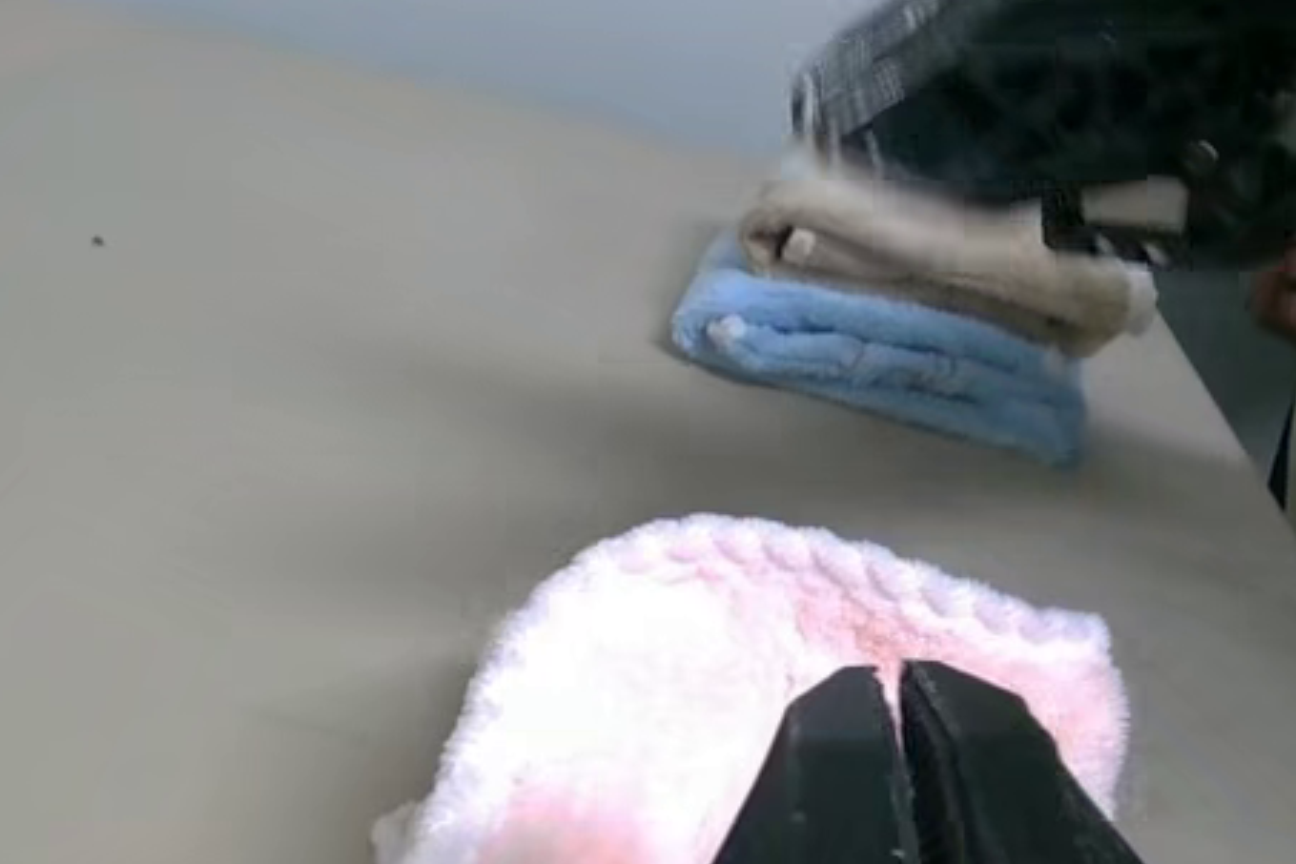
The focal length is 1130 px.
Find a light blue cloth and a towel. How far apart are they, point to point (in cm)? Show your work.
Light blue cloth: pixel (885, 356), depth ≈ 38.5 cm
Towel: pixel (853, 233), depth ≈ 37.0 cm
Difference across the image ≈ 3.9 cm
Depth difference = 38.5 - 37.0 = 1.5 cm
Distance = sqrt(difference across the image^2 + depth difference^2) = sqrt(3.9^2 + 1.5^2) = 4.2 cm
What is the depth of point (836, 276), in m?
0.38
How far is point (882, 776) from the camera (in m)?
0.08
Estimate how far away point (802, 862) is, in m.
0.07
